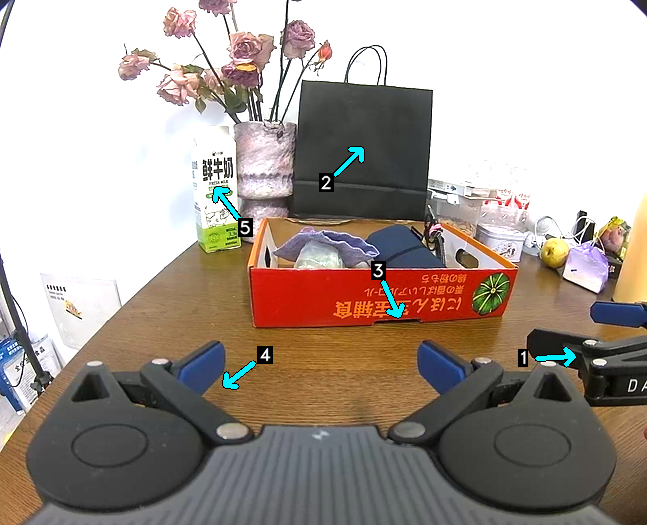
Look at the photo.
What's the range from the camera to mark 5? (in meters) Looks like 0.508 m.
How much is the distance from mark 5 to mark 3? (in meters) Roughly 0.381 m.
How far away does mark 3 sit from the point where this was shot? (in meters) About 0.333 m from the camera.
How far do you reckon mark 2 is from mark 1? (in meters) About 0.497 m.
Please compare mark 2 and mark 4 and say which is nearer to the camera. The nearer one is mark 4.
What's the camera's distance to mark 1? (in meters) Around 0.113 m.
